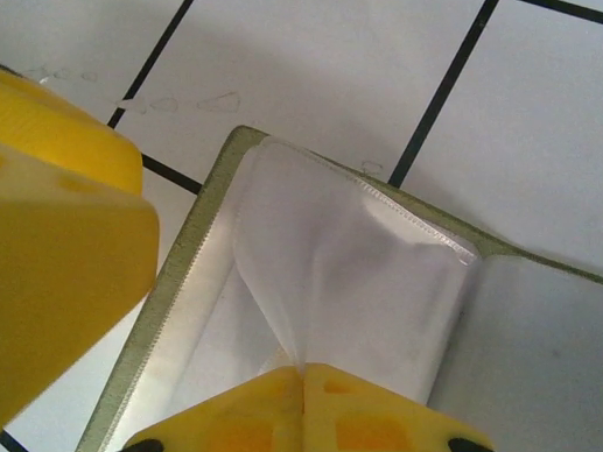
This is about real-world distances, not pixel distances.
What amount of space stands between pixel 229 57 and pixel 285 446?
13.4cm

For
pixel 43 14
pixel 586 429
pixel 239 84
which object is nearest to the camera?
pixel 586 429

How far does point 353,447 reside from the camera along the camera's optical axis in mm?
71

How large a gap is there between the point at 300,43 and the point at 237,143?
1.60 inches

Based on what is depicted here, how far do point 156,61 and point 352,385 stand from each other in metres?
0.137

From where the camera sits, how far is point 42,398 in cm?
14.5

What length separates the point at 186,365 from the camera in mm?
136

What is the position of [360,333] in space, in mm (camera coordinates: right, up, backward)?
(16, -29, -126)

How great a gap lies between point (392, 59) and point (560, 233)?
0.235 ft

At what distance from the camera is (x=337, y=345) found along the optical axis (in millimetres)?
126

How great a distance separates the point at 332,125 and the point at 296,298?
0.182 ft

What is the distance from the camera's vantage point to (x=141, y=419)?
0.136 metres

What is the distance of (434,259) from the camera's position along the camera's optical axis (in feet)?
0.411

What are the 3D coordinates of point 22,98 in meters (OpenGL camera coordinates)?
(-0.053, 0.024, -0.085)

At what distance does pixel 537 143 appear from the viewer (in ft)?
0.430

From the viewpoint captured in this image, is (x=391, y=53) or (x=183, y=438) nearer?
(x=183, y=438)

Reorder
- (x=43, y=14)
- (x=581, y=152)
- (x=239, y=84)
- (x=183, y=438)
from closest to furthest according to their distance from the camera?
(x=183, y=438)
(x=581, y=152)
(x=239, y=84)
(x=43, y=14)

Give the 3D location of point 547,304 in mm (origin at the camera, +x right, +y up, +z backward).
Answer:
(61, -20, -116)

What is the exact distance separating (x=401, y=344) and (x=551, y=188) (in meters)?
0.060

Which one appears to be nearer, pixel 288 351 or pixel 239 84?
pixel 288 351

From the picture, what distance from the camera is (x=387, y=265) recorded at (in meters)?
0.128

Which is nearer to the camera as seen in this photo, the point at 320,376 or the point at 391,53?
the point at 320,376

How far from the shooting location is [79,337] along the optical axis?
0.199 feet
